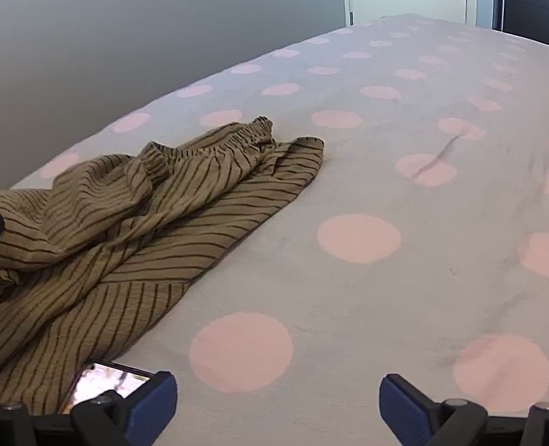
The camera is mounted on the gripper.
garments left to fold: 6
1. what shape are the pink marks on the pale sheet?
round dots
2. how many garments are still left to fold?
6 garments
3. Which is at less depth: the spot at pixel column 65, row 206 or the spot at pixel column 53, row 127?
The spot at pixel column 65, row 206.
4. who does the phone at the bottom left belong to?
there's no way to tell from the photo who owns it.
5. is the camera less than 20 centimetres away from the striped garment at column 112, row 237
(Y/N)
N.
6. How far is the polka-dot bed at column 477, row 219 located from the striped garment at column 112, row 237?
Around 33.5 centimetres.
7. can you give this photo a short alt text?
a brown striped piece of clothing lies crumpled on a pale surface with pink dots, with a gripper at the bottom edge.
